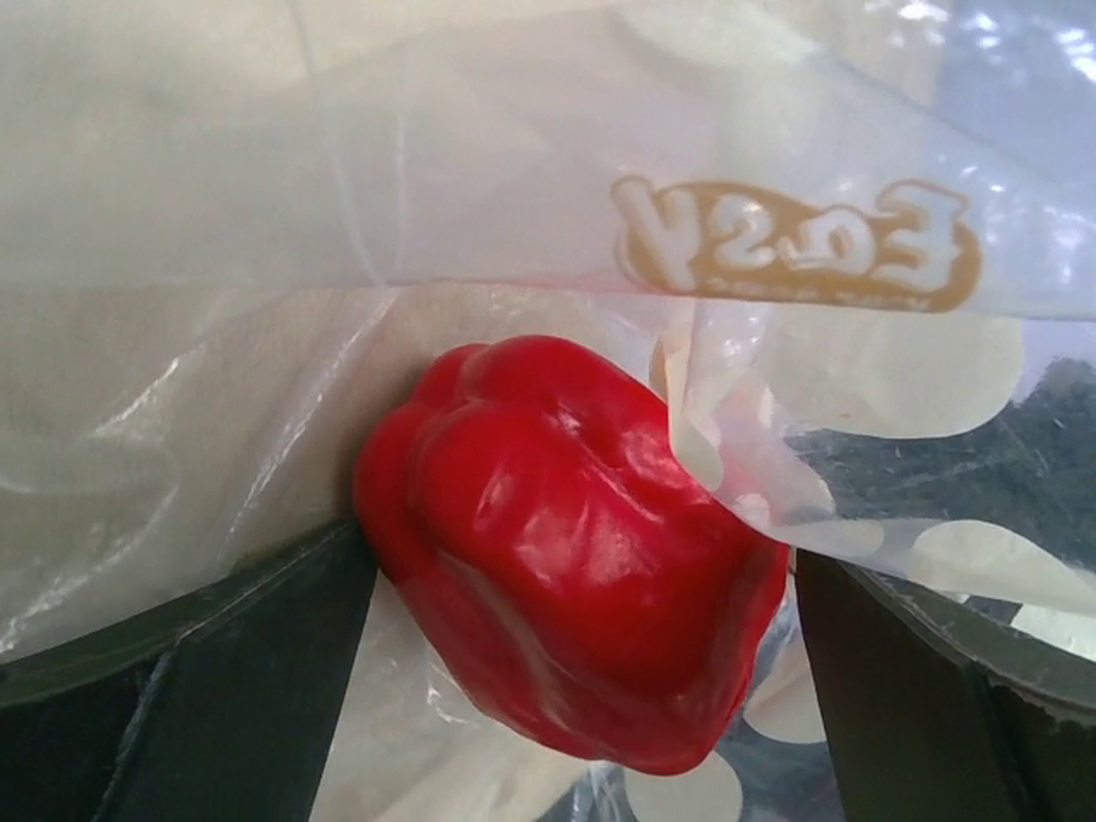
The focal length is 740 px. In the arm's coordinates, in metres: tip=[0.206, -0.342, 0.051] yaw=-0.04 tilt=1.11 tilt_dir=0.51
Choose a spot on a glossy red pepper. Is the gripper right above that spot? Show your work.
Glossy red pepper: pixel (591, 586)
Going straight down, the gripper lands at: (582, 536)
Error right in the picture ~ -0.030 m
Error up in the picture ~ 0.012 m (measured parallel to the ground, though from here the point appears below the landing spot)
Picture right, in the arm's axes = (cos(yaw), sin(yaw)) = (cos(-0.04), sin(-0.04)) = (0.999, -0.040)
Picture up, in the arm's axes = (-sin(yaw), cos(yaw)) = (0.040, 0.999)
Move = error right * picture right + error up * picture up = -0.030 * (0.999, -0.040) + 0.012 * (0.040, 0.999) = (-0.029, 0.013) m
Target = tip + move = (0.206, -0.342) + (-0.029, 0.013) = (0.177, -0.329) m
Length of the move = sqrt((-0.029)**2 + 0.013**2) = 0.032 m
Lined up (within 0.02 m)? 0.032 >= 0.02, so no
